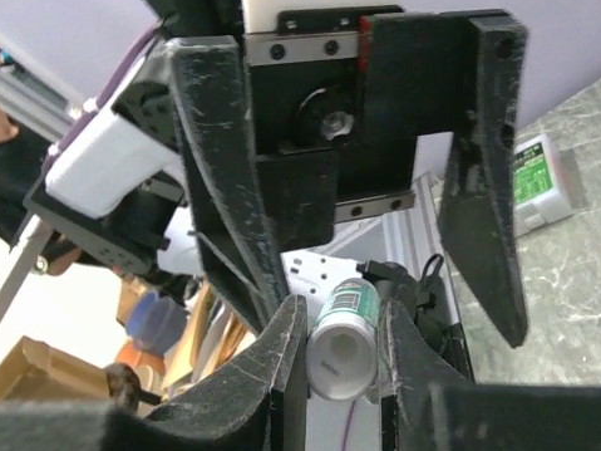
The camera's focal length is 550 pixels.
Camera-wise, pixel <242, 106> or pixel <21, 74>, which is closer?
pixel <242, 106>
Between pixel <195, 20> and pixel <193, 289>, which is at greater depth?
pixel <193, 289>
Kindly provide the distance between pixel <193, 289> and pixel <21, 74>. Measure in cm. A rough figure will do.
around 53cm
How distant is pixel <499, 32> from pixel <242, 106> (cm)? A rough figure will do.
around 10cm
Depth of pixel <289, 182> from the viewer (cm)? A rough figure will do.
around 23cm
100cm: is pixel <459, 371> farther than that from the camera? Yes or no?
no
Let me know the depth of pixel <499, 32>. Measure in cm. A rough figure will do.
around 19cm
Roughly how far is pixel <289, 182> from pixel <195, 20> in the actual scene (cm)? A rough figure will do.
around 9cm
